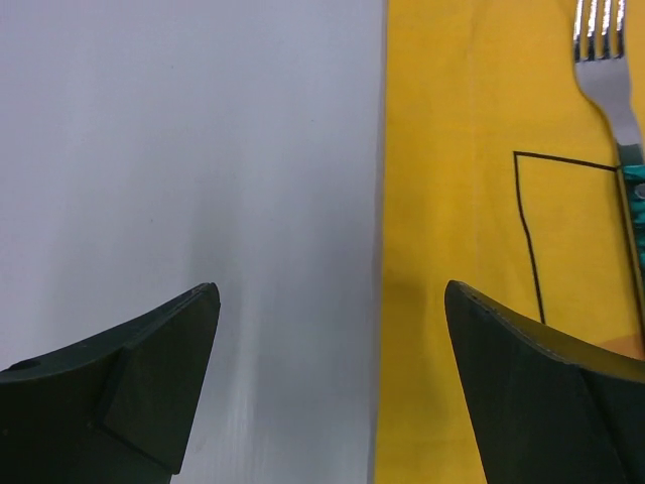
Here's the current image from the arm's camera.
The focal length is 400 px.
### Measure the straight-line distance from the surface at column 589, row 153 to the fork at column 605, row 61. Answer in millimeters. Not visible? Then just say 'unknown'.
Close to 48 mm.

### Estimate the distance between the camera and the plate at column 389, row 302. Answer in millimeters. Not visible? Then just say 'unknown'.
unknown

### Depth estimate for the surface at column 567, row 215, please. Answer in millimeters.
173 mm.

